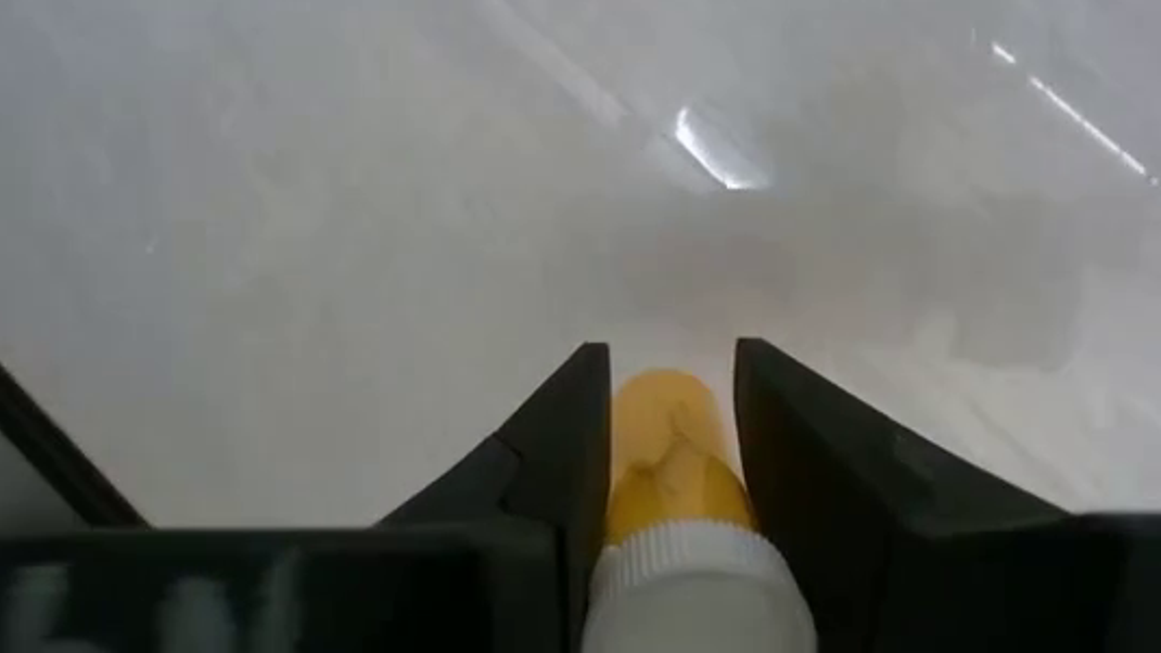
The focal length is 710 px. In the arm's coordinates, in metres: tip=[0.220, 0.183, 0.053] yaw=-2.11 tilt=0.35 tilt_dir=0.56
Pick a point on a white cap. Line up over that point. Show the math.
White cap: pixel (686, 584)
Spot straight below the gripper: (685, 381)
Error right in the picture ≈ 0.010 m
Error up in the picture ≈ -0.003 m
Picture right, in the arm's axes = (cos(yaw), sin(yaw)) = (cos(-2.11), sin(-2.11)) = (-0.513, -0.858)
Picture up, in the arm's axes = (-sin(yaw), cos(yaw)) = (0.858, -0.513)
Move = error right · picture right + error up · picture up = 0.010 · (-0.513, -0.858) + (-0.003) · (0.858, -0.513) = (-0.008, -0.007) m
Goal = tip + move = (0.220, 0.183) + (-0.008, -0.007) = (0.212, 0.176) m
Distance to move = √((-0.008)² + (-0.007)²) = 0.011 m
Lined up before moving (within 0.02 m)? 0.011 < 0.02, so yes
